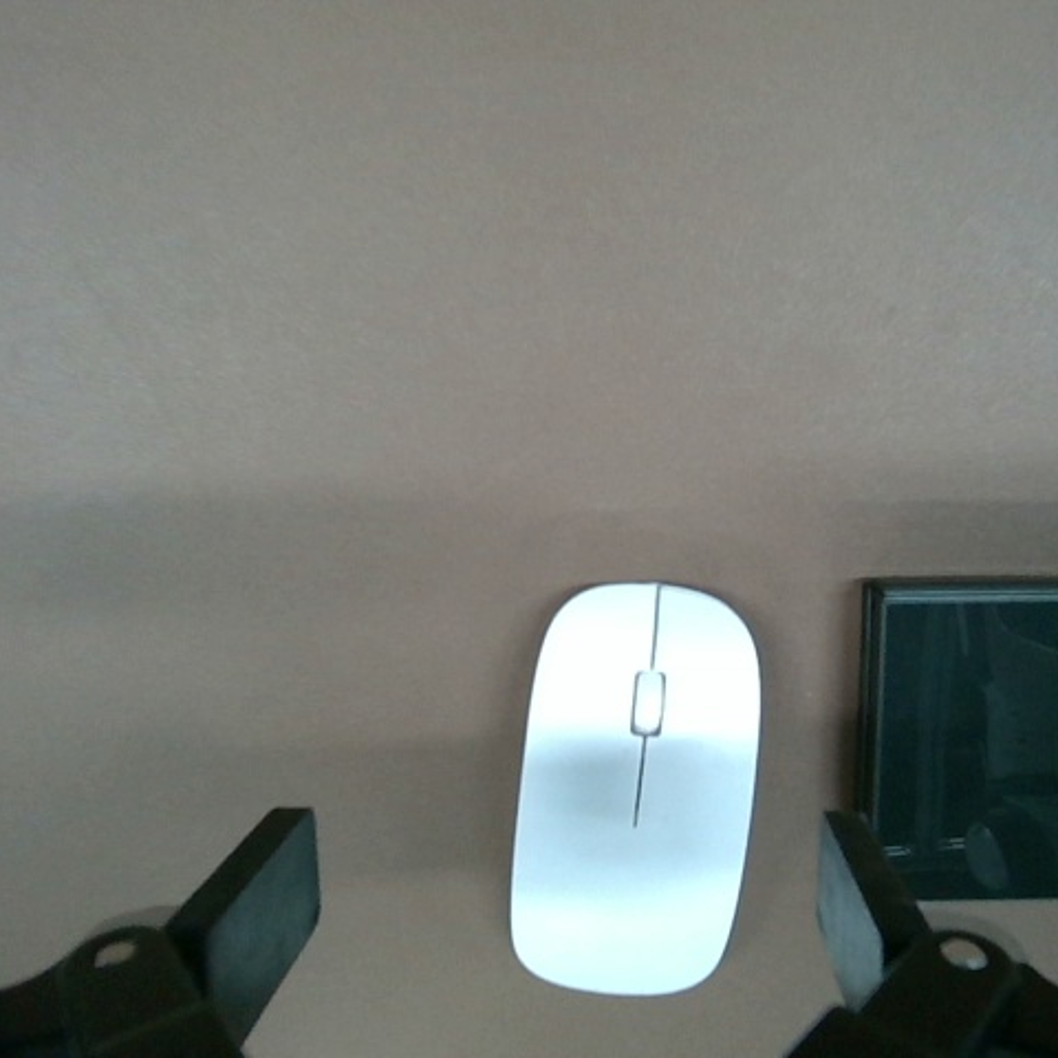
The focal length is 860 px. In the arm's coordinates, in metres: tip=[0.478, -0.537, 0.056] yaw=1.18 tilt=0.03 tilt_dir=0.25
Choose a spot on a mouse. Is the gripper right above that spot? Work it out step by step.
Mouse: pixel (646, 684)
Where the gripper would land: (575, 782)
Error right in the image ≈ 0.017 m
Error up in the image ≈ 0.023 m
Image right, in the arm's axes = (cos(yaw), sin(yaw)) = (cos(1.18), sin(1.18)) = (0.381, 0.925)
Image up, in the arm's axes = (-sin(yaw), cos(yaw)) = (-0.925, 0.381)
Move = error right * image right + error up * image up = 0.017 * (0.381, 0.925) + 0.023 * (-0.925, 0.381) = (-0.015, 0.024) m
Target = tip + move = (0.478, -0.537) + (-0.015, 0.024) = (0.463, -0.513) m
Length of the move = sqrt((-0.015)^2 + 0.024^2) = 0.028 m
Lined up (within 0.02 m)? 0.028 >= 0.02, so no
